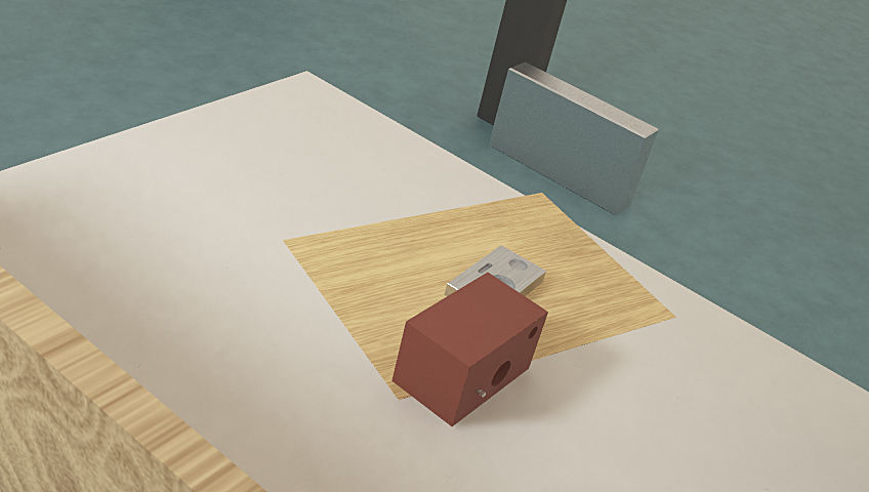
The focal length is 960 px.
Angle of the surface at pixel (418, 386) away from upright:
0 degrees
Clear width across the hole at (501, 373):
2.8cm
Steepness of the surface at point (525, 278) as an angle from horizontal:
1 degree
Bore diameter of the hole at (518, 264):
2.1cm
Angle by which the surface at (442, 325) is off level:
0 degrees
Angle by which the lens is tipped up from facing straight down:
55 degrees
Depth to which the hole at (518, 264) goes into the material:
0.3cm
